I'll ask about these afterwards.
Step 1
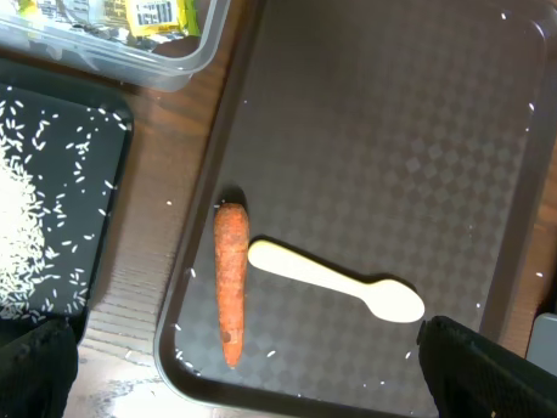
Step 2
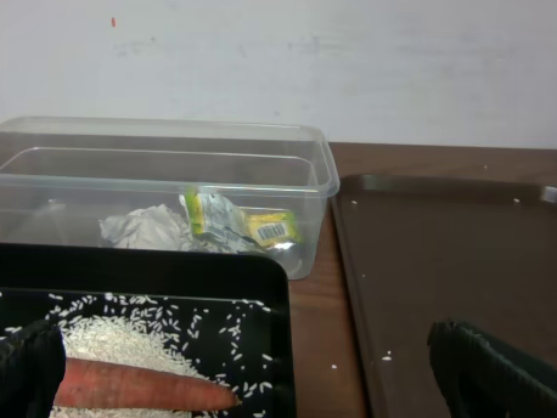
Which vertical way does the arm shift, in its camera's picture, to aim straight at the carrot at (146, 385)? down
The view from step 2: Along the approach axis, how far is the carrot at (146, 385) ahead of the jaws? 9.1 cm
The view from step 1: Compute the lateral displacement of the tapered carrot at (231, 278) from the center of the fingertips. left: 0.9 cm
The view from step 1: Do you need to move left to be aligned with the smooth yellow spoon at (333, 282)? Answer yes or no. no
